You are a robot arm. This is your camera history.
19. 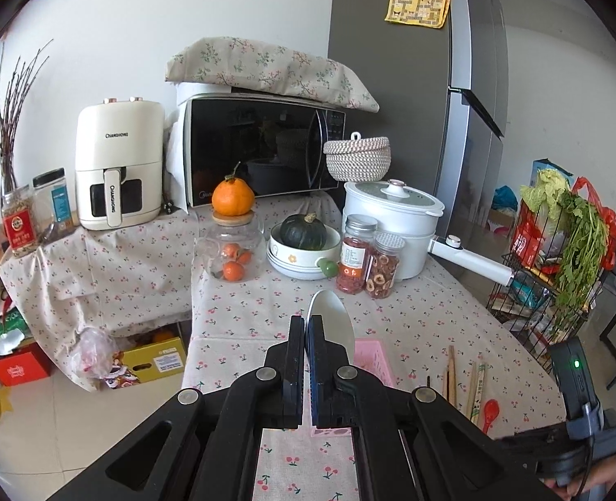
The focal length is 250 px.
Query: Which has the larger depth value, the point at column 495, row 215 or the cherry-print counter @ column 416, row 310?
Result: The point at column 495, row 215.
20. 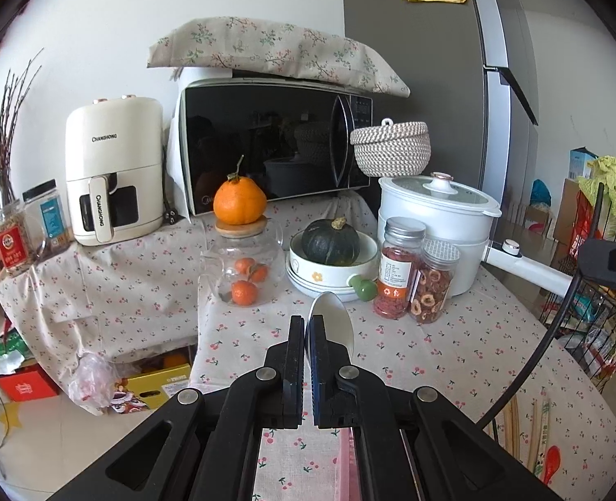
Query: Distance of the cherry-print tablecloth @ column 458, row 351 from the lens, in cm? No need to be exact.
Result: 30 centimetres.
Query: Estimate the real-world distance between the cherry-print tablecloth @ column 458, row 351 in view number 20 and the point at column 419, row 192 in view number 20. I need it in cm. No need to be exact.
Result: 26 centimetres.
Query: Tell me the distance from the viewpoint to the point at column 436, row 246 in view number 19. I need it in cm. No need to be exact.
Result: 51 centimetres.
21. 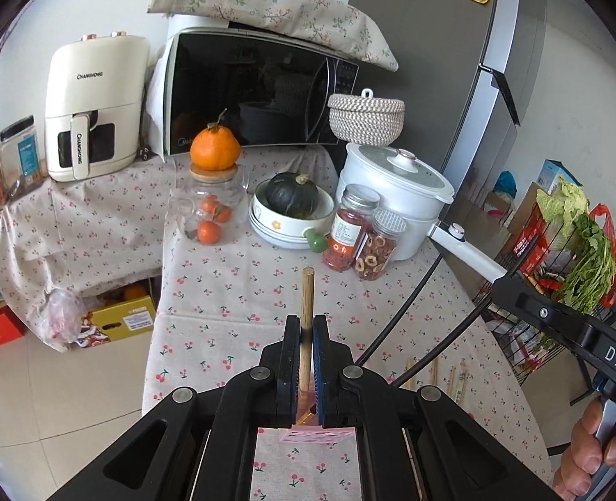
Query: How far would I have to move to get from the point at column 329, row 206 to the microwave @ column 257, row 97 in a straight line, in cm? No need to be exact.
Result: 28 centimetres.
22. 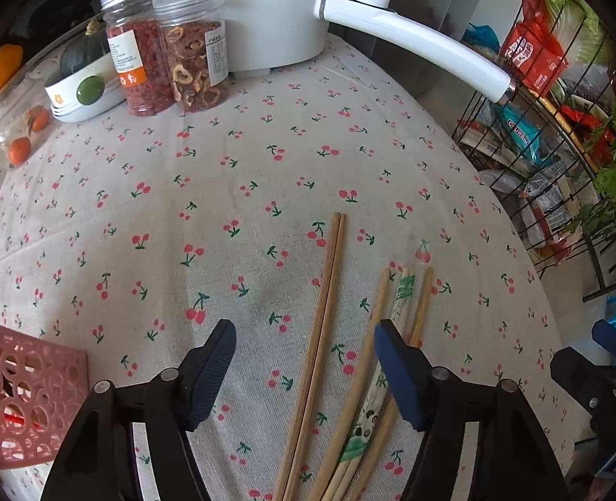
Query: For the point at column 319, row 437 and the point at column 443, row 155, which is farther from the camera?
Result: The point at column 443, row 155.
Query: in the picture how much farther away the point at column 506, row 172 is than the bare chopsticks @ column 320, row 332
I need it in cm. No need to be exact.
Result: 15 centimetres.
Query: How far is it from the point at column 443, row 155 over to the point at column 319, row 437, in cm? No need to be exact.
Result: 26 centimetres.
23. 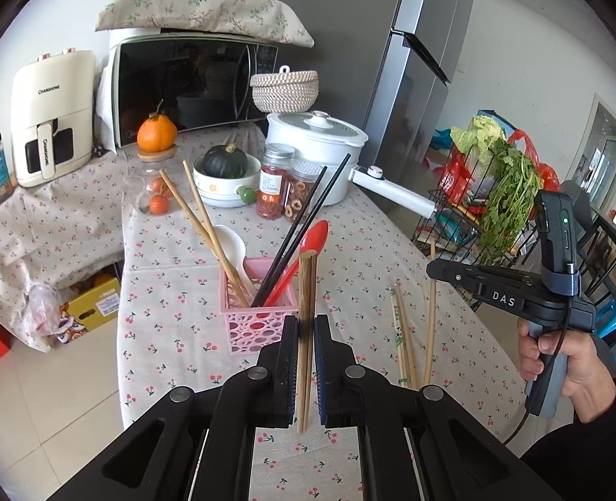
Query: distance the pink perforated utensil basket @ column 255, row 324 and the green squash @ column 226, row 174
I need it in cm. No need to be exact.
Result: 35 centimetres.
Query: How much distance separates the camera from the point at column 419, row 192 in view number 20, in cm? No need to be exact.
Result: 38 centimetres.
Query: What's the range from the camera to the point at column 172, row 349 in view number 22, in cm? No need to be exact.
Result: 12 centimetres.
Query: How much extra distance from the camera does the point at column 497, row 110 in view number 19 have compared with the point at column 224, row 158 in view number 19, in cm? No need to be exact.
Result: 25 centimetres.
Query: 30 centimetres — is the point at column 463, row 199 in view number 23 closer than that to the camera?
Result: No.
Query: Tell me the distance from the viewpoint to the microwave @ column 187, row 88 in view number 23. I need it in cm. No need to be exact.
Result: 46 centimetres.
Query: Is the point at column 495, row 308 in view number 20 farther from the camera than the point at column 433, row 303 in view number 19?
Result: No.
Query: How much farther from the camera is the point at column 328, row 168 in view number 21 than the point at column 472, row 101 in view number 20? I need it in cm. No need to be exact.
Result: 26 centimetres.
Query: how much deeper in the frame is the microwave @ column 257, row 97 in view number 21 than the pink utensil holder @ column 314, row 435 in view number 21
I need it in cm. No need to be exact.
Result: 26 centimetres.
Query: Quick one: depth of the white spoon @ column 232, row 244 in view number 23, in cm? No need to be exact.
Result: 27 centimetres.
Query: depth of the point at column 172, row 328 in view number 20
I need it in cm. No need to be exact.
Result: 48 centimetres.
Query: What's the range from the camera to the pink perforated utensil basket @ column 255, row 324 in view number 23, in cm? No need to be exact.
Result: 25 centimetres.
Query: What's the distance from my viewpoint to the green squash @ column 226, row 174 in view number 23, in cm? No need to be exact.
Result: 48 centimetres.
